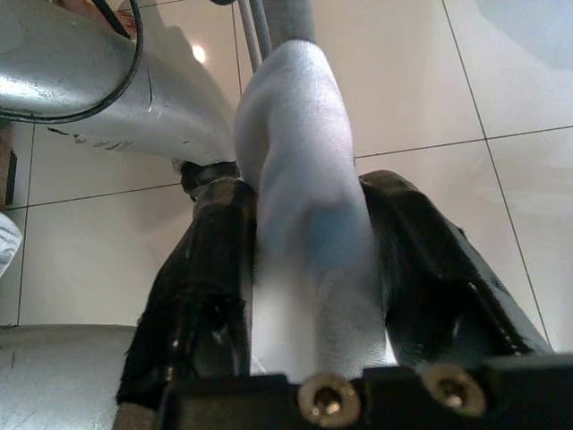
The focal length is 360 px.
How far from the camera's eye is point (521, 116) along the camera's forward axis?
2.828 feet

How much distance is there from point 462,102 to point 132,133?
0.845 metres

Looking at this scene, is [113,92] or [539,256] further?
[539,256]

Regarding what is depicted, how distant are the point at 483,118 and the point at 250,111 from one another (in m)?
0.953

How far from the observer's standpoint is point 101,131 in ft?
0.998

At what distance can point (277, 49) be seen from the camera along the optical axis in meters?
0.086

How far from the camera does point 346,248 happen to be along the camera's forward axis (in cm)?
6.9

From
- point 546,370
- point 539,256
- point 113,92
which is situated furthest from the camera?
point 539,256

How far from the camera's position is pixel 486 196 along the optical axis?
2.689ft

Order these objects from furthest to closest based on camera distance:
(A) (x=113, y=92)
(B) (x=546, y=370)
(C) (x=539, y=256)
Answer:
1. (C) (x=539, y=256)
2. (A) (x=113, y=92)
3. (B) (x=546, y=370)

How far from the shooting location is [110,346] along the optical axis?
22.6cm

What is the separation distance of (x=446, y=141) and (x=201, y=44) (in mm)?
684

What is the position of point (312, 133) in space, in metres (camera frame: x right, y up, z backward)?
(0.006, 0.016, -0.074)

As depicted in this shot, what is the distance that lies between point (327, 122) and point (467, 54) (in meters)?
1.059

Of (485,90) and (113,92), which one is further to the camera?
(485,90)

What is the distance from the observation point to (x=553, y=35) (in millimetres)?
916

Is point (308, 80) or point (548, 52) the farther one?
point (548, 52)

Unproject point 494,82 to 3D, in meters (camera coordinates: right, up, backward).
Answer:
(0.532, 0.322, -0.899)

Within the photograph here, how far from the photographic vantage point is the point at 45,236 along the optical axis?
2.788 feet

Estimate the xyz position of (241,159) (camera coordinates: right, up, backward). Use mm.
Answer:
(-12, 14, -99)

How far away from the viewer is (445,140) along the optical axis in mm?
879

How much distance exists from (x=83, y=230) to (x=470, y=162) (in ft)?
3.065

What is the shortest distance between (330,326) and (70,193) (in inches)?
38.31
